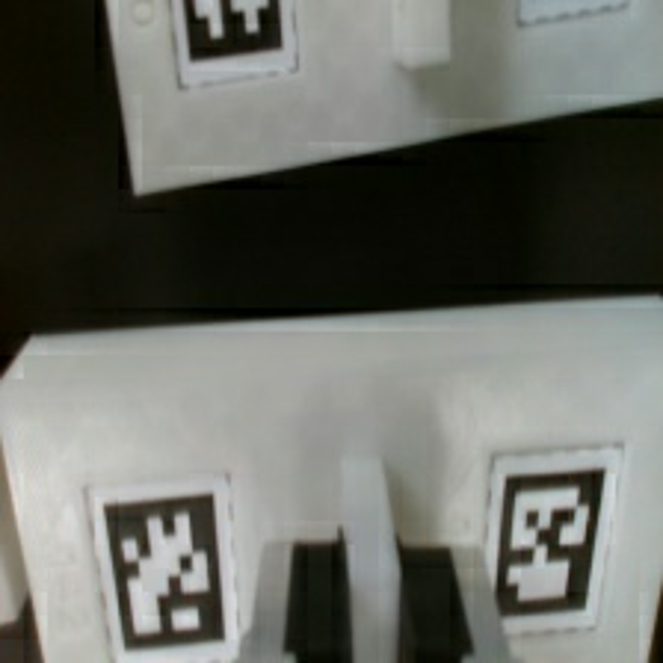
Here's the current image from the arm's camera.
What distance separates the spot at pixel (522, 31) from the camera? Use millimetres. Number only.
104
What distance separates the spot at pixel (634, 208) from the camera? Use millimetres. Number only.
126
What distance separates the spot at pixel (238, 244) from the camera? Use millimetres. Number only.
122
What distance separates the spot at pixel (279, 110) from the camera? Use millimetres. Number only.
104
What distance separates the spot at pixel (72, 81) from the camera? Use millimetres. Number only.
111
What distance separates the spot at pixel (113, 137) from the camera? Use millimetres. Number only.
114
